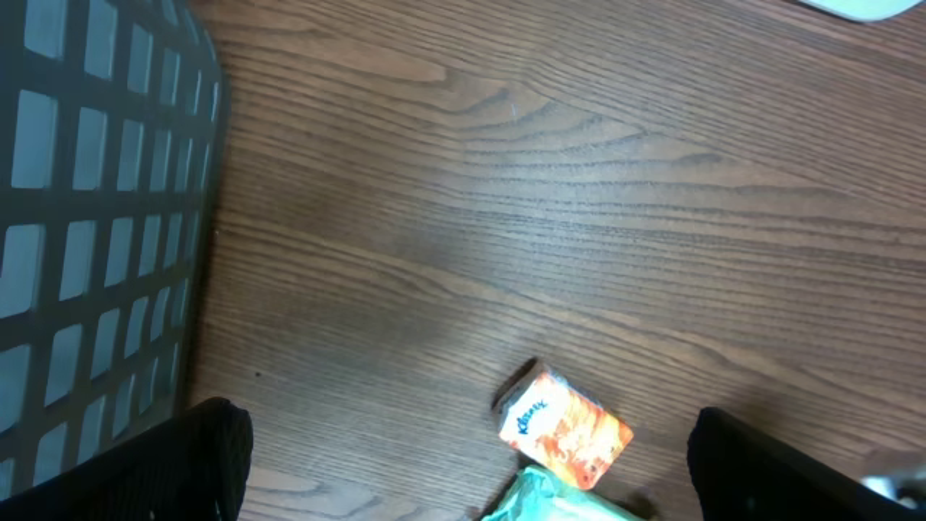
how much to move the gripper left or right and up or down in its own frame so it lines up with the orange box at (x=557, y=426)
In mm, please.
58 mm to the right / 149 mm down

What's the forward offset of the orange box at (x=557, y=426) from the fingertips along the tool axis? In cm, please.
14.8 cm

